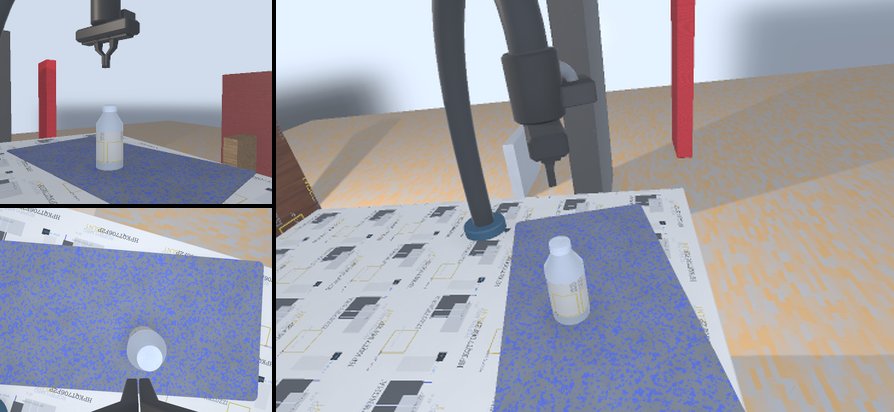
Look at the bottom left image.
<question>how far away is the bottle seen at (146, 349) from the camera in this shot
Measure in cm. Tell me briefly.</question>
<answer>17.9 cm from the camera.</answer>
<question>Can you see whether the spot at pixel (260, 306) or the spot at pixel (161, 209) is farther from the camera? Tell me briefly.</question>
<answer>My answer is the spot at pixel (161, 209).</answer>
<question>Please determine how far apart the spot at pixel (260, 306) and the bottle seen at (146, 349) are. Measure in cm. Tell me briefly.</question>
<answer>~28.2 cm</answer>
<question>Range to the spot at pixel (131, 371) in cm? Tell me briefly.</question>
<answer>About 30.5 cm from the camera.</answer>
